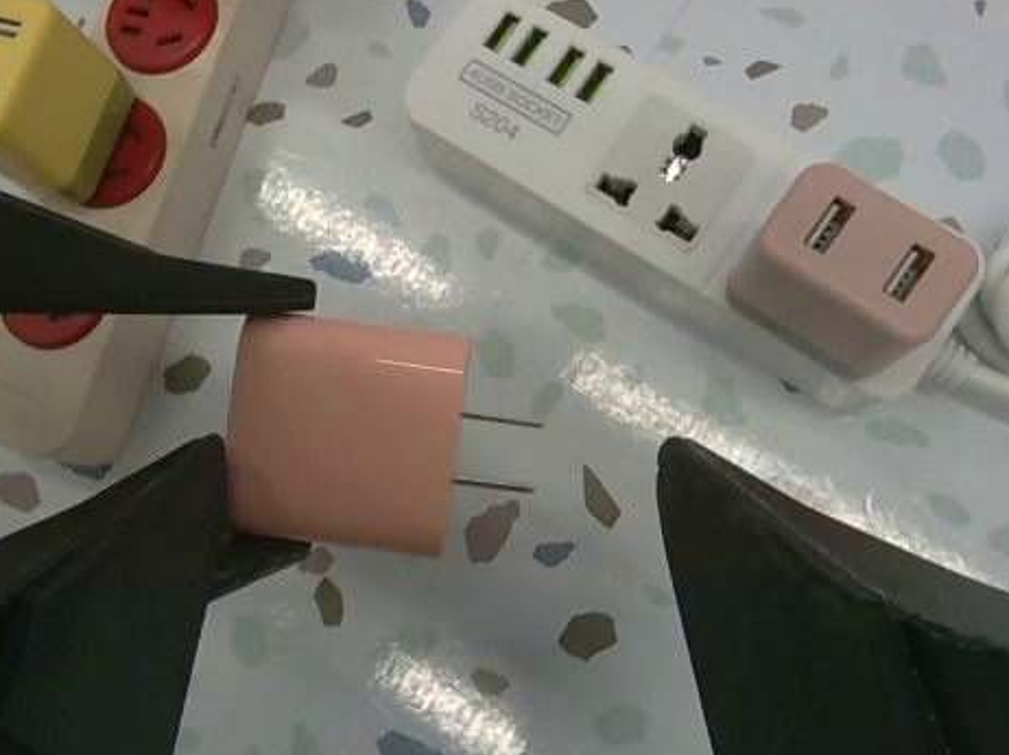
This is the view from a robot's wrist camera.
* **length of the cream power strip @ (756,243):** 15.6 cm
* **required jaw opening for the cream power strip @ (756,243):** 5.6 cm
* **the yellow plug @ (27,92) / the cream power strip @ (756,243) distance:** 17.9 cm
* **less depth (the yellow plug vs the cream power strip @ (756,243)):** the cream power strip
